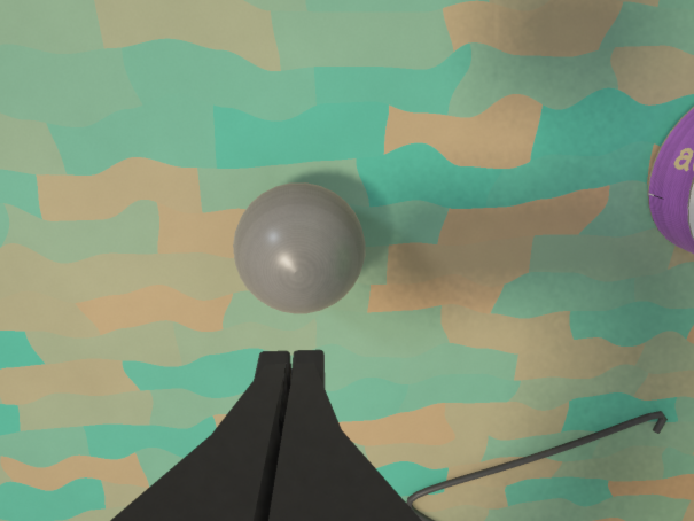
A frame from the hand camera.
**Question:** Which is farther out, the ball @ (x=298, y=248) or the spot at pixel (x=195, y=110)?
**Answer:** spot at pixel (x=195, y=110)

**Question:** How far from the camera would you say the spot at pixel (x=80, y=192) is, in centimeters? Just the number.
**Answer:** 21.2

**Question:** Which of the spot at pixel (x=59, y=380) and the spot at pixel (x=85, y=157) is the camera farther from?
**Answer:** spot at pixel (x=59, y=380)

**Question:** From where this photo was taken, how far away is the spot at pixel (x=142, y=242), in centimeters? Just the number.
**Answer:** 22.3

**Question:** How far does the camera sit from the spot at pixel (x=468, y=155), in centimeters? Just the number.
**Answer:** 21.8

